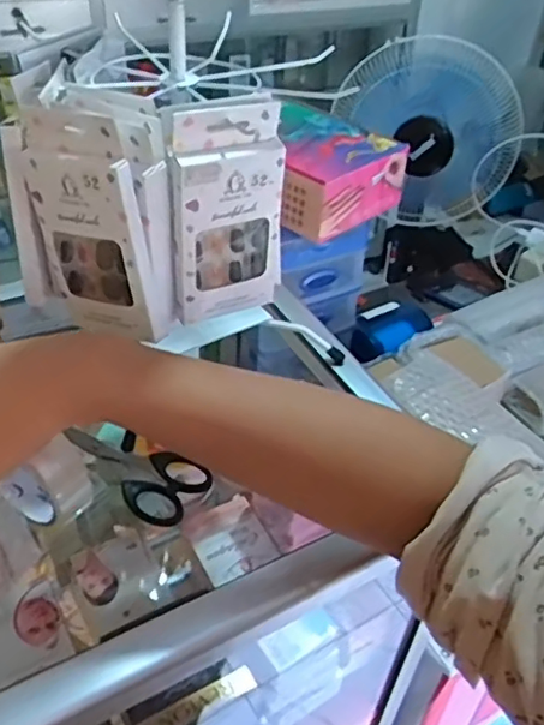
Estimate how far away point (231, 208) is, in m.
0.428
